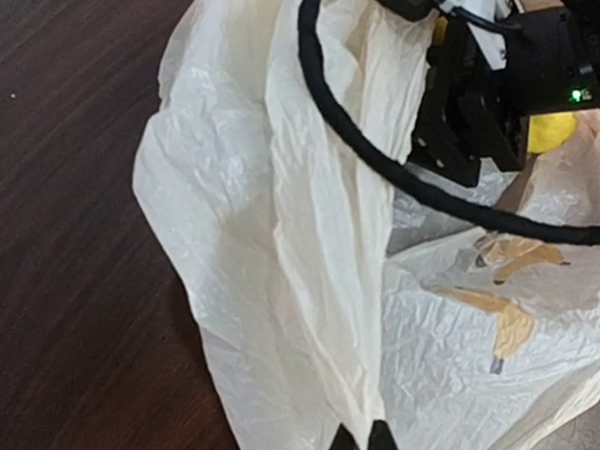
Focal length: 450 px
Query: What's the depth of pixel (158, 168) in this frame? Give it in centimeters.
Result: approx. 13.1 cm
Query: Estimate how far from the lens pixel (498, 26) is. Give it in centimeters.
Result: approx. 17.5 cm
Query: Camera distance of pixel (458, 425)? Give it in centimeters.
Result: approx. 13.7 cm
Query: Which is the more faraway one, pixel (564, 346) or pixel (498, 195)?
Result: pixel (498, 195)
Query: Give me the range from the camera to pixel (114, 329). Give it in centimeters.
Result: approx. 24.1 cm
